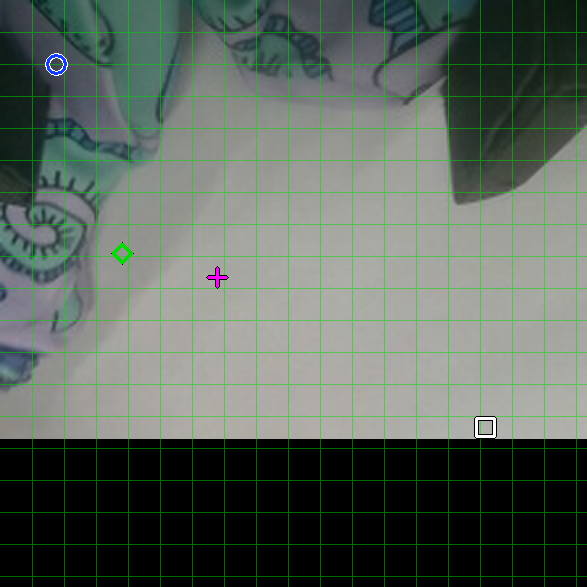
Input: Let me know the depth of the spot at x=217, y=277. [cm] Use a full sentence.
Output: The camera's distance to the spot at x=217, y=277 comes out to 15.4 cm.
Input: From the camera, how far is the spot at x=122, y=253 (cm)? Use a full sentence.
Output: The camera's distance to the spot at x=122, y=253 comes out to 15.5 cm.
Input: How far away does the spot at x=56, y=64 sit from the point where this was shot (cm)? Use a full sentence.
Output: From where the picture was taken, the spot at x=56, y=64 is about 9.6 cm away.
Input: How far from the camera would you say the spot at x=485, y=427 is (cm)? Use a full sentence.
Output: In camera coordinates, the spot at x=485, y=427 has a depth of 16.5 cm.
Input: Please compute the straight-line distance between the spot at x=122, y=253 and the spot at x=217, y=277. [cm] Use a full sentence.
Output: distance from the spot at x=122, y=253 to the spot at x=217, y=277 is roughly 2.6 cm
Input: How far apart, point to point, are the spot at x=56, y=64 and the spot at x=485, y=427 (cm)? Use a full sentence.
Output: Between the spot at x=56, y=64 and the spot at x=485, y=427, the distance is 14.6 cm.
